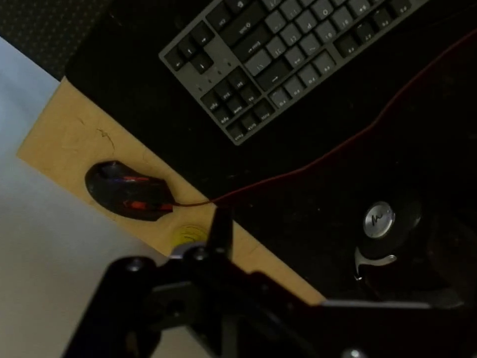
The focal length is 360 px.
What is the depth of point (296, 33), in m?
0.37
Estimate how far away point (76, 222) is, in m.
0.85
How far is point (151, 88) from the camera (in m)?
0.42
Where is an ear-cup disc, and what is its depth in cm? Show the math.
Location: (379, 220)
Opposite edges: (369, 237), (387, 203)
Apparent size = sqrt((387 - 369)^2 + (237 - 203)^2) = 38 px
Real size: about 4.5 cm
Depth = focal length * real size / apparent size = 360 * 4.5 / 38 = 42.6 cm
